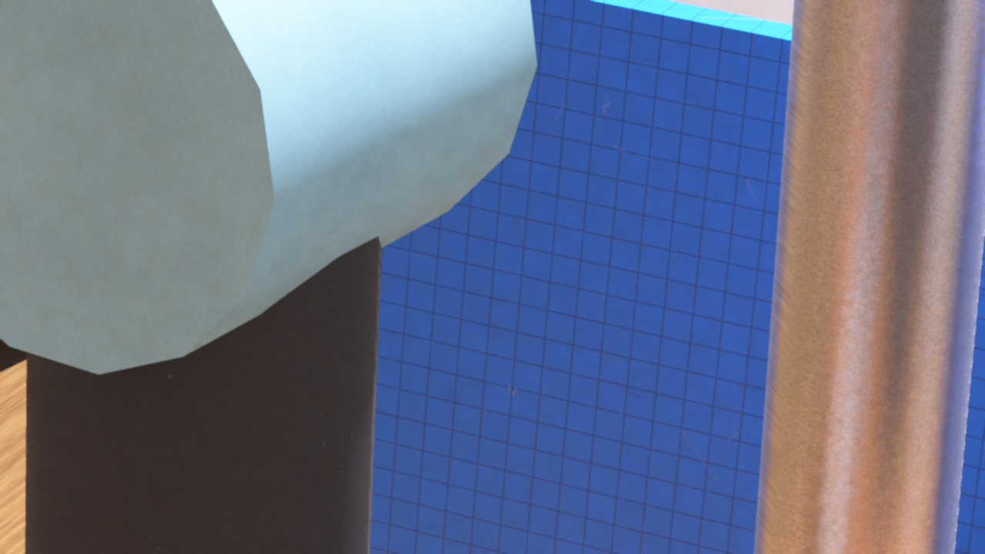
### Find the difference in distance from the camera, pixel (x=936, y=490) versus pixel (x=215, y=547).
About 0.67 metres further away.

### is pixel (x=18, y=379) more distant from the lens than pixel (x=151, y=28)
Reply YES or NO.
YES

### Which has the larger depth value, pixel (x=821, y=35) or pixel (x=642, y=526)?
I think pixel (x=642, y=526).

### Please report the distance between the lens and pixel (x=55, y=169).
Maybe 0.81 metres.

